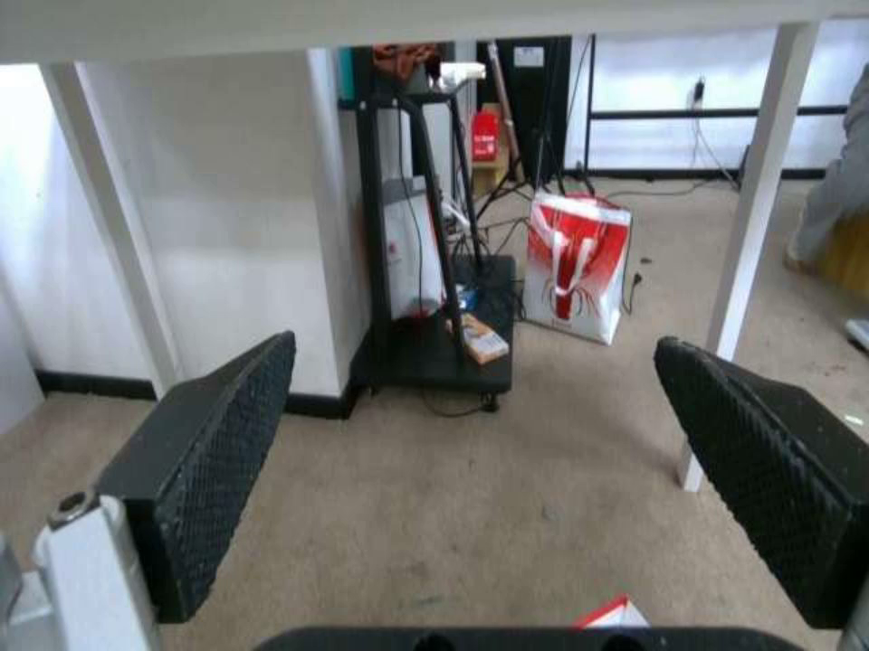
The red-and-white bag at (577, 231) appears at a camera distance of 122.3 cm.
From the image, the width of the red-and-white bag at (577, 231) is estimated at 26.8 cm.
